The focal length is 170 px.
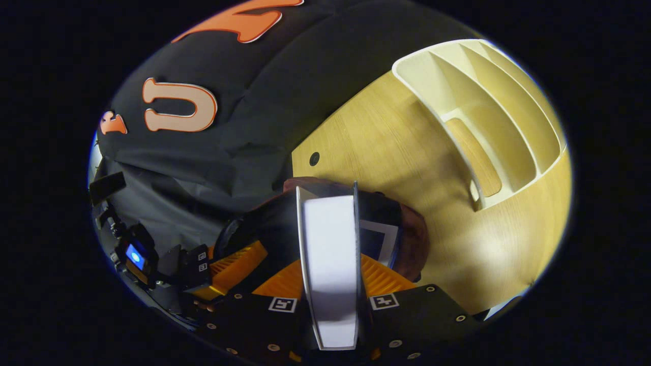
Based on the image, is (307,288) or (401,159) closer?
(307,288)

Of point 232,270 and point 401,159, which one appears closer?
point 232,270

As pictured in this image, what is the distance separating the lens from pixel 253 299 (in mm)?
61

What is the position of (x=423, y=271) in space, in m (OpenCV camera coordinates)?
(0.196, 0.196, 0.243)

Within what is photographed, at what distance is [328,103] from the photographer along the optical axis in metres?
0.469

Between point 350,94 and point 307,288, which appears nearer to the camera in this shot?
point 307,288

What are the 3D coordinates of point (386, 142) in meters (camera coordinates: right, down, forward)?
(0.147, -0.126, 0.371)

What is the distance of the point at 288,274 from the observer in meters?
0.106

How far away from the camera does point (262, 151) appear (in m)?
0.628

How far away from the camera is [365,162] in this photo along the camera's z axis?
40.8 cm

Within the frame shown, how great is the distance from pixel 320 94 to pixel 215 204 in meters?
0.627

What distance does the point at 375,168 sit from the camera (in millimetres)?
385

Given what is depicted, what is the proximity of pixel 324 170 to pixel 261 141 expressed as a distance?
28.4 cm

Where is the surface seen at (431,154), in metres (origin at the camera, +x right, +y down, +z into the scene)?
(0.217, -0.075, 0.281)

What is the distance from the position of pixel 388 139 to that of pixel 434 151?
0.125 m

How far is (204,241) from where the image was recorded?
1.539 feet

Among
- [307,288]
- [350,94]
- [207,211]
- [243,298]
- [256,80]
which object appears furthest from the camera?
[207,211]

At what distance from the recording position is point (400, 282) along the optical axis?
8.3 cm

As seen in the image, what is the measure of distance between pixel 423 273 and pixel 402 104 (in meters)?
0.457

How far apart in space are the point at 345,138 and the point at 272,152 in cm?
33.9

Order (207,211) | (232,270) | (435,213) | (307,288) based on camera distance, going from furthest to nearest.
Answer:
(207,211), (435,213), (232,270), (307,288)

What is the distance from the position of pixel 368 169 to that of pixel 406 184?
113 mm

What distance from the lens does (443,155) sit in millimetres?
260
